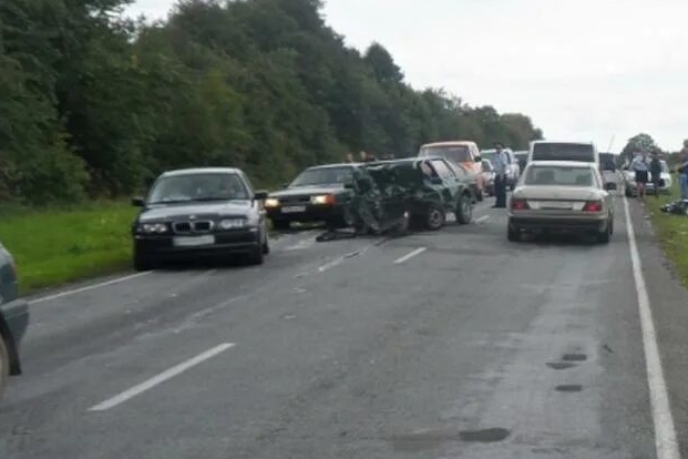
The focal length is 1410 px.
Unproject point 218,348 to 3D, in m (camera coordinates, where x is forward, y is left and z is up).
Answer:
(12.56, 1.11, -1.06)

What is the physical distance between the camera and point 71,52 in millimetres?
42207

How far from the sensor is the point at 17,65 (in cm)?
3387

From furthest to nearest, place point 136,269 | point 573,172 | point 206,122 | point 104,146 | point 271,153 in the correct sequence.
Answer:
point 271,153
point 206,122
point 104,146
point 573,172
point 136,269

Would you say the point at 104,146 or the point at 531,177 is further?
the point at 104,146

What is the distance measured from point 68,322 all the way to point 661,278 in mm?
8332

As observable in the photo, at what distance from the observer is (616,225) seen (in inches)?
1222

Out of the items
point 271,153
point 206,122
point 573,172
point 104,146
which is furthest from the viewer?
point 271,153

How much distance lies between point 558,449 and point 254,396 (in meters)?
2.65

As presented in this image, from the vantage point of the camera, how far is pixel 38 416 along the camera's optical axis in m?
9.53

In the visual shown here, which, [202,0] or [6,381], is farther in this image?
[202,0]

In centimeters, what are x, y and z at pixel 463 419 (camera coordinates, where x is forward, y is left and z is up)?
(917, -78, -124)

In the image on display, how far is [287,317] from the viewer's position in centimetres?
1471

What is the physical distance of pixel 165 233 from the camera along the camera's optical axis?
2067cm

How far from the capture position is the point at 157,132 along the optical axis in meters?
49.7

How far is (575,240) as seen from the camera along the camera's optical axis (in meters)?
26.3

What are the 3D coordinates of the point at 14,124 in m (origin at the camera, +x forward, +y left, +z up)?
(36.09, 8.39, 2.67)

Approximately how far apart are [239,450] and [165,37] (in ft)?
181

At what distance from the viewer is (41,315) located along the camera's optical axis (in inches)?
618

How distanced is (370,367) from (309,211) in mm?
18259

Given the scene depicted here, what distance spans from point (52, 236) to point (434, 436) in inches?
738

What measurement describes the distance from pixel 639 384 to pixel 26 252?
15.2 metres

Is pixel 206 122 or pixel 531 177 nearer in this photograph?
pixel 531 177
